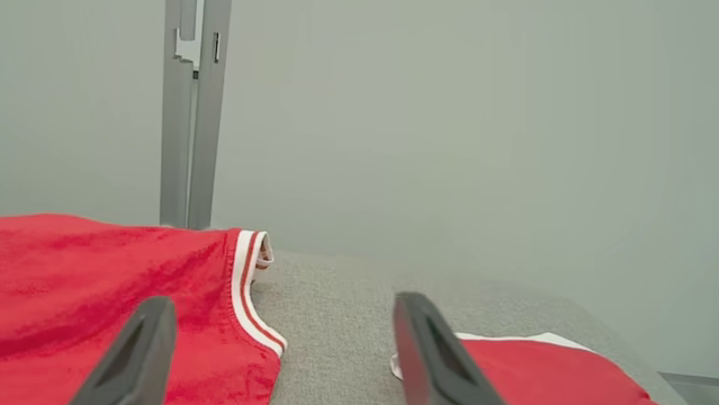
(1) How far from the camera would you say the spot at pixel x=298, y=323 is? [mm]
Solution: 380 millimetres
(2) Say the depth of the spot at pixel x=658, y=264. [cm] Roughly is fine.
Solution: 92 centimetres
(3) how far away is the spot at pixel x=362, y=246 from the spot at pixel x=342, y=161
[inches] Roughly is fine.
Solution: 5 inches
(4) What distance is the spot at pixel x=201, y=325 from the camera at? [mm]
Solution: 333 millimetres
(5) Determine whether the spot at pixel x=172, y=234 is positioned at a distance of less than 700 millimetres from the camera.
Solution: yes
